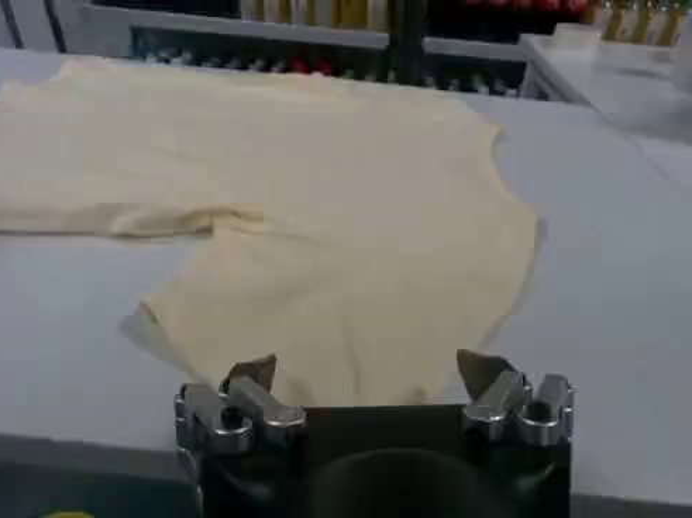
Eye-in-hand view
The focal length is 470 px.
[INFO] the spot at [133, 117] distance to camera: 20.5 inches
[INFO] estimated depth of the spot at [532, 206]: 16.3 inches
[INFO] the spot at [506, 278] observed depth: 12.8 inches
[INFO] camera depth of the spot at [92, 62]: 26.6 inches
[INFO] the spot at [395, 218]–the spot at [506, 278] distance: 4.0 inches
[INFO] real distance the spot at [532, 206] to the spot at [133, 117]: 16.9 inches
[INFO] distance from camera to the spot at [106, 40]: 59.5 inches
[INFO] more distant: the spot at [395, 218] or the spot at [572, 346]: the spot at [395, 218]
